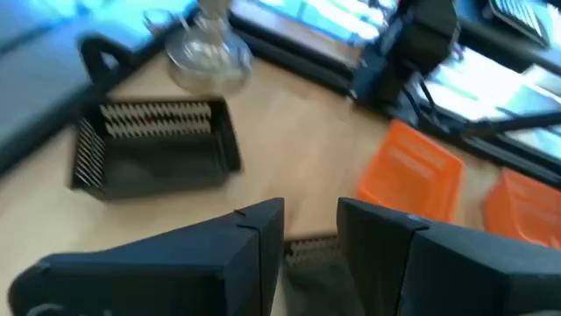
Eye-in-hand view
1. Find the distance between the black basket at (156, 146) and the camera. Answer in cm. Round it. Leave out the unit.
38
2. What's the grasp width for the black basket at (156, 146), in cm? Round it. Leave out the unit.
12
